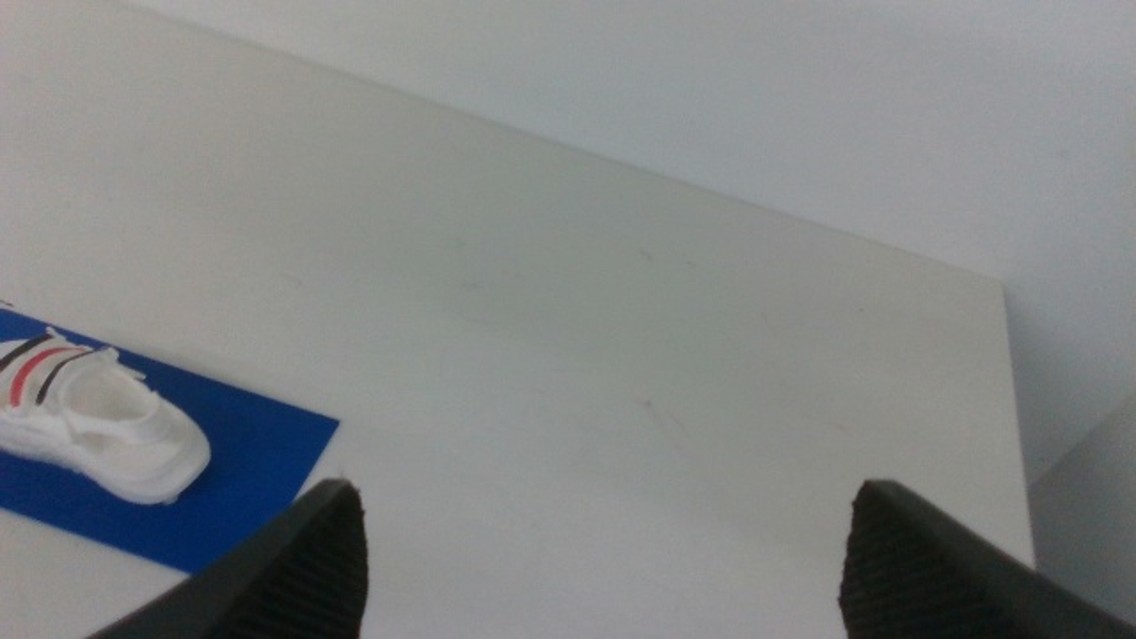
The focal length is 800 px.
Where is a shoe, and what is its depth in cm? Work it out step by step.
Pixel: (89, 423)
Opposite edges: (76, 470), (119, 365)
Apparent span = √((119 - 76)² + (470 - 365)²) = 113 px
Actual span ≈ 5.1 cm
Depth = focal length × actual span / apparent span = 800 × 5.1 / 113 = 36.1 cm
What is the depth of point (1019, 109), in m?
0.533
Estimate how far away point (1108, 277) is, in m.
0.596
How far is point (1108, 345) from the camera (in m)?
0.636
